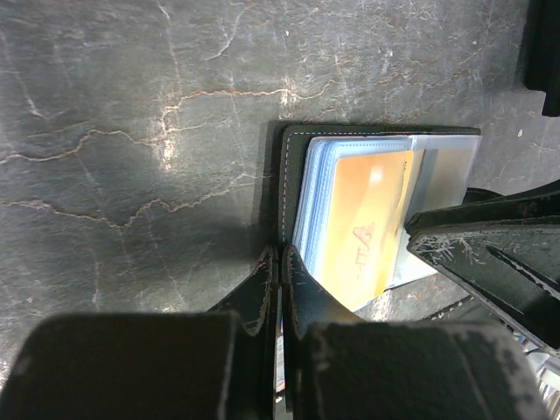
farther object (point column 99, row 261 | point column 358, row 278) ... point column 358, row 278
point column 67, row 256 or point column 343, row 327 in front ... point column 343, row 327
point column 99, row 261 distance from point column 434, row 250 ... 14.9cm
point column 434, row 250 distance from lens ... 17.2cm
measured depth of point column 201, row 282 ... 13.7cm
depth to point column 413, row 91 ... 17.2cm
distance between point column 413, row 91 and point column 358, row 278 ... 10.0cm
